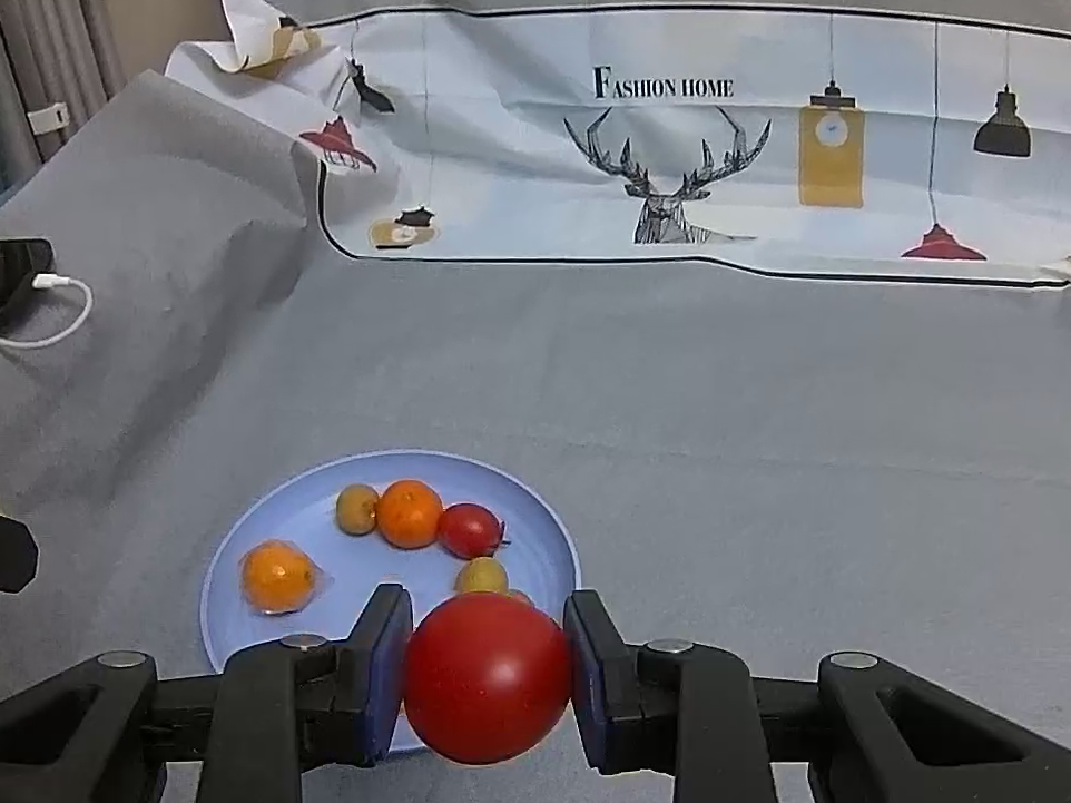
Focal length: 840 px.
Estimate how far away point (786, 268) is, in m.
0.640
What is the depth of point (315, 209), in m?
0.659
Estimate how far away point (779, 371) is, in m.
0.554
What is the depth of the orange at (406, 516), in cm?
45.7
